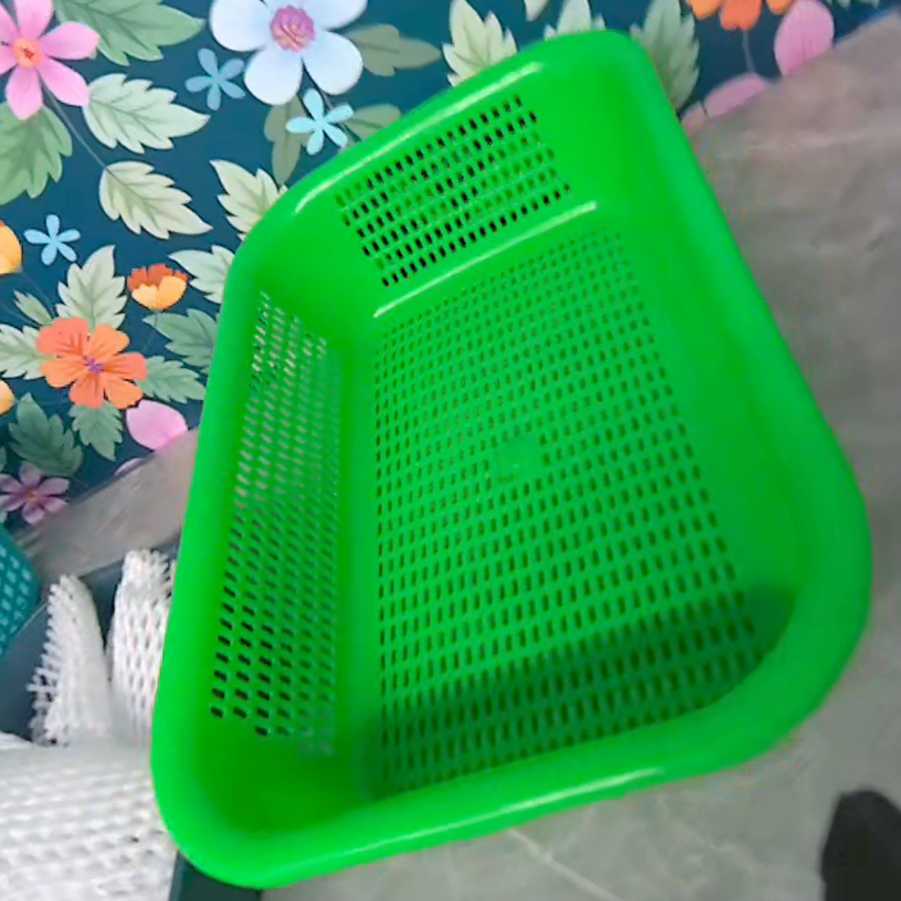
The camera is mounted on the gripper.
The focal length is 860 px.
the green perforated basket measured width (millimetres): 260
the green perforated basket depth from viewpoint (millimetres): 400
